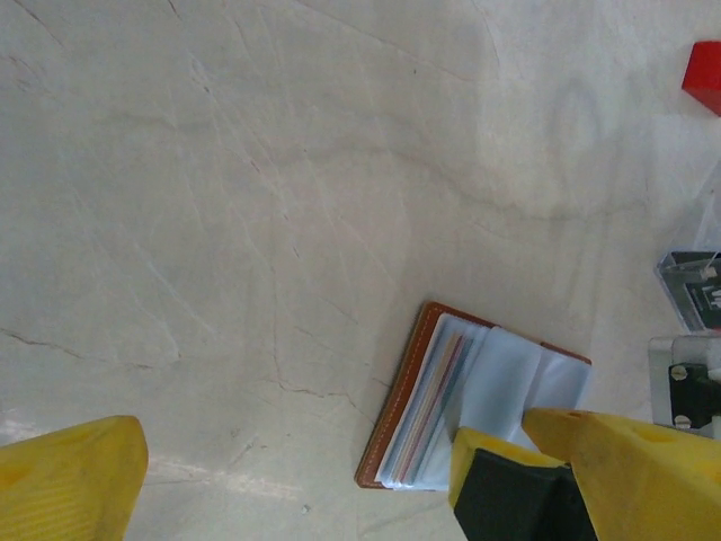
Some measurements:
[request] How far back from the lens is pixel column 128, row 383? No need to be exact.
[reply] approximately 17 cm
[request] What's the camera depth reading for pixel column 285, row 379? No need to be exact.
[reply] approximately 20 cm
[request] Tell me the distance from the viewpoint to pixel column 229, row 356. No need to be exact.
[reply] approximately 18 cm
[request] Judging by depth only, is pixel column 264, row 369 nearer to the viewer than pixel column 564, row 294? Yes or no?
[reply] yes
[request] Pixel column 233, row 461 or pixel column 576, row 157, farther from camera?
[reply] pixel column 576, row 157
